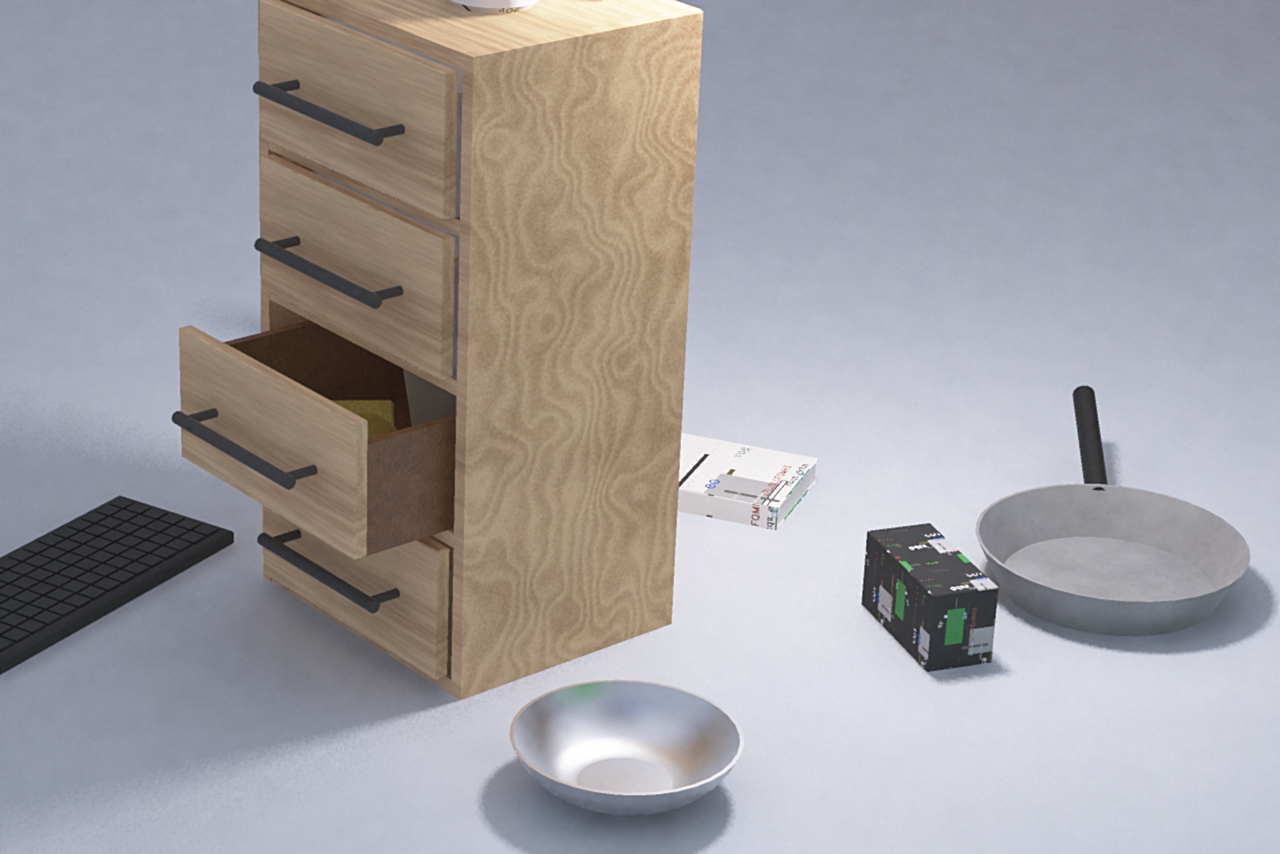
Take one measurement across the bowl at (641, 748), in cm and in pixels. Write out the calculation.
Physical span ~ 17.4 cm
Opposite edges: (513, 748), (742, 748)
Span in pixels = 742 - 513 = 229 px
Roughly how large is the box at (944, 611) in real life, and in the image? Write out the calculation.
Physical span ~ 15.4 cm
Opposite edges: (867, 534), (991, 659)
Span in pixels = sqrt((991 - 867)**2 + (659 - 534)**2) = 176 px
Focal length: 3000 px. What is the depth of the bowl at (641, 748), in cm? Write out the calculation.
Depth = focal length * physical span / span in pixels = 3000 * 17.4 / 229 = 227.9 cm
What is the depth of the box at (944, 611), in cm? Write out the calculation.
Depth = focal length * physical span / span in pixels = 3000 * 15.4 / 176 = 262.5 cm
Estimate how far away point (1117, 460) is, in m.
2.911
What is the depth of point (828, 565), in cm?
266.9
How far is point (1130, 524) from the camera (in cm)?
273.5
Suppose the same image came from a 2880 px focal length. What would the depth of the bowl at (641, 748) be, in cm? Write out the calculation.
Depth = focal length * physical span / span in pixels = 2880 * 17.4 / 229 = 218.8 cm
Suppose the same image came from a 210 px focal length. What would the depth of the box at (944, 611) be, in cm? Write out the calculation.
Depth = focal length * physical span / span in pixels = 210 * 15.4 / 176 = 18.4 cm
